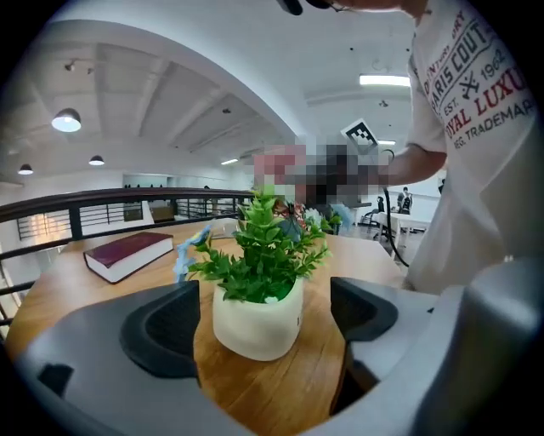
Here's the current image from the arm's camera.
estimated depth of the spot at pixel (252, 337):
84 mm
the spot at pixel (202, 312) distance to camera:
147 mm
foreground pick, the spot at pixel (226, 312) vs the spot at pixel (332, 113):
the spot at pixel (226, 312)
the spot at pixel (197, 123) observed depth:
3226 mm
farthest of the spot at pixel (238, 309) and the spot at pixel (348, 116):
the spot at pixel (348, 116)
